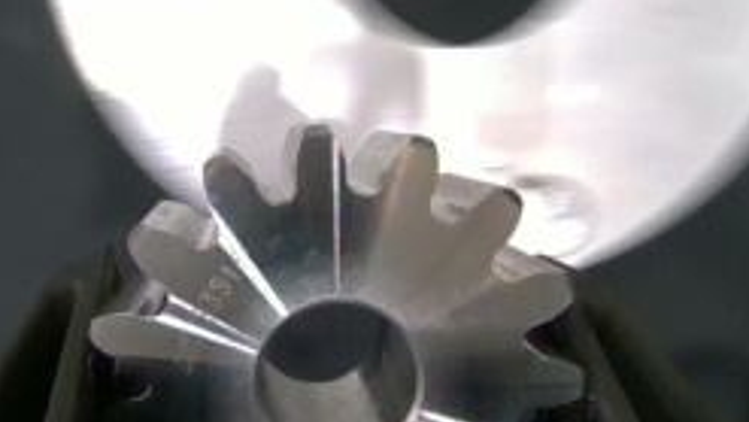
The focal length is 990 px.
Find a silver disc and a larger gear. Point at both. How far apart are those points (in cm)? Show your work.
Silver disc: pixel (623, 98), depth ≈ 17.7 cm
Larger gear: pixel (280, 405), depth ≈ 10.2 cm
Gap in the image plane ≈ 8.1 cm
Depth gap = 17.7 - 10.2 = 7.5 cm
Total distance = √(gap in the image plane² + depth gap²) = √(8.1² + 7.5²) = 11.0 cm
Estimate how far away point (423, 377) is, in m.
0.098
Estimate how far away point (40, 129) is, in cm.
18.2
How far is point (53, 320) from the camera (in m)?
0.102
